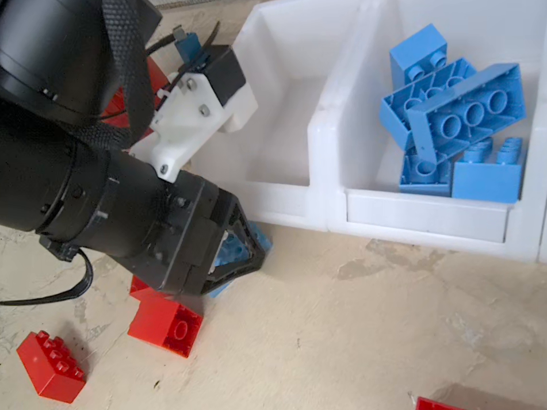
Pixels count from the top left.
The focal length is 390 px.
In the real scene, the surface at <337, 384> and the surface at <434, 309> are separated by 2.9 inches, point to point.
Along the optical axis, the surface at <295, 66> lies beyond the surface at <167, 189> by 6.4 inches.
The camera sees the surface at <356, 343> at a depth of 9.6 inches.
